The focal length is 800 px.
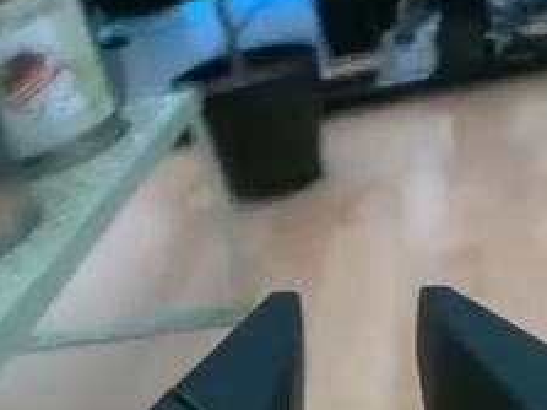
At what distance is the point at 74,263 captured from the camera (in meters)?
0.29

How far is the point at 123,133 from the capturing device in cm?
37.8

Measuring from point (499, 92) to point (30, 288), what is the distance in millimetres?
525

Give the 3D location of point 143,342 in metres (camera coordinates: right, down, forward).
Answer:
(-0.077, 0.081, 0.473)

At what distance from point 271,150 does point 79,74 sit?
240 mm

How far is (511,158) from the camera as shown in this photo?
1.848 ft

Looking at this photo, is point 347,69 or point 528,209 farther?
point 347,69

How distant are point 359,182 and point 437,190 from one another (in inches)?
2.61

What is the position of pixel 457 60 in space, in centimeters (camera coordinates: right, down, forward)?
(16.8, -13.2, 71.9)

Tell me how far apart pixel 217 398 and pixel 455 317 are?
34mm

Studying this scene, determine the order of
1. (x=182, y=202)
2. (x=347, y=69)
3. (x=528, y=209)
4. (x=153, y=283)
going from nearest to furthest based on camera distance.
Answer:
(x=528, y=209) → (x=153, y=283) → (x=182, y=202) → (x=347, y=69)

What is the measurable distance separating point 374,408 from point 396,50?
20.71 inches

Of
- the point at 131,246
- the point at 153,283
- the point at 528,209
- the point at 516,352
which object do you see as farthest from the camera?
the point at 131,246

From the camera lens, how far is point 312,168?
0.61 meters

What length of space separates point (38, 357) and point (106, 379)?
6.8cm

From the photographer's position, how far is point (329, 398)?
38.0 centimetres

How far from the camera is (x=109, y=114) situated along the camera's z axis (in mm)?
374

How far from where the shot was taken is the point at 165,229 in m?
0.61

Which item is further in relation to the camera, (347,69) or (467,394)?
(347,69)

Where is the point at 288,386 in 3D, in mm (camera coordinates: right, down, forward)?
(1, 18, 79)

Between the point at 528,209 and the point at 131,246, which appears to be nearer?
the point at 528,209

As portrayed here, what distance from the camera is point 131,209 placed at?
2.193 feet

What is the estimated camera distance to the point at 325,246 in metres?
0.52
